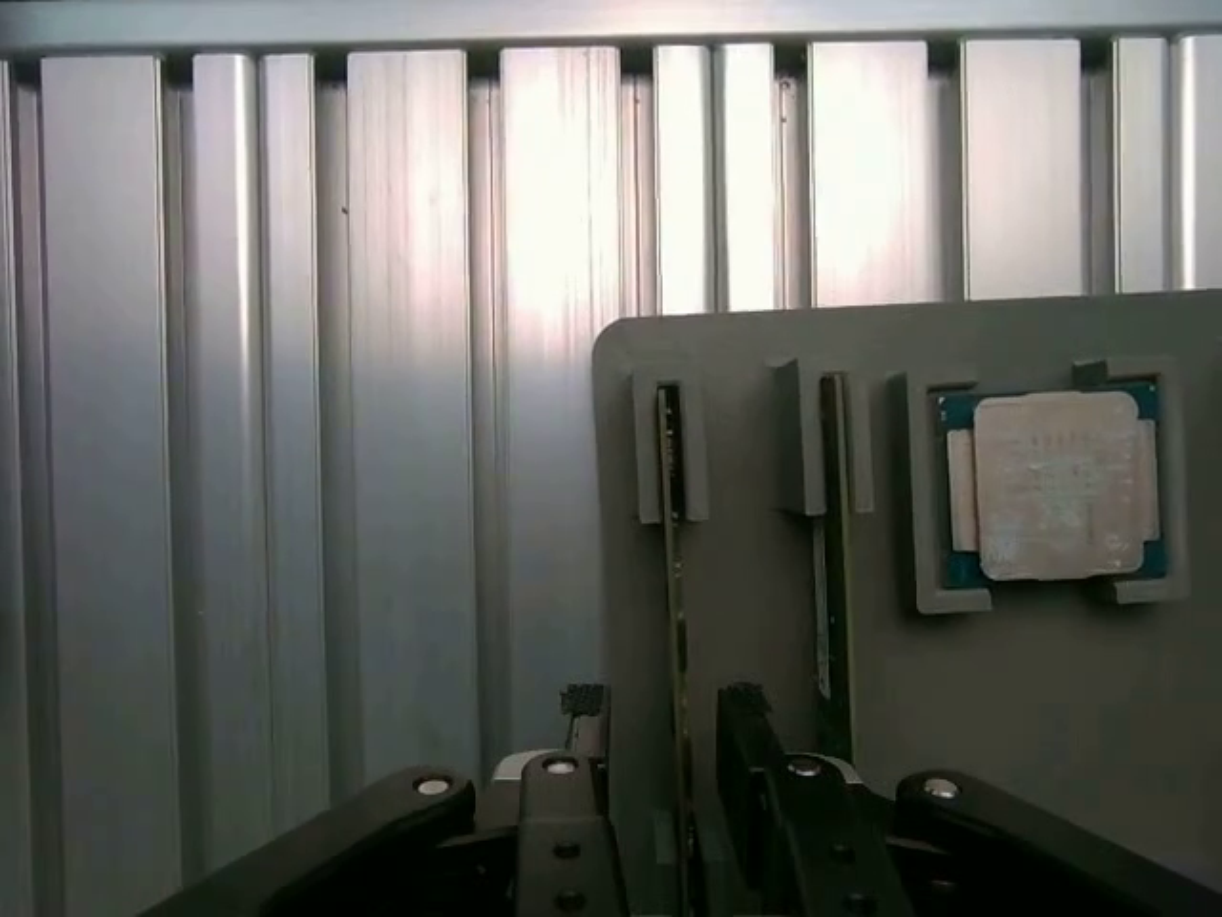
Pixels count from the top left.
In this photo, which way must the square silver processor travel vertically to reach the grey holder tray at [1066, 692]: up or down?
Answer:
down
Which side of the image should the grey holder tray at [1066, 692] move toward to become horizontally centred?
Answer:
left
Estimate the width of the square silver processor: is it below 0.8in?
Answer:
no
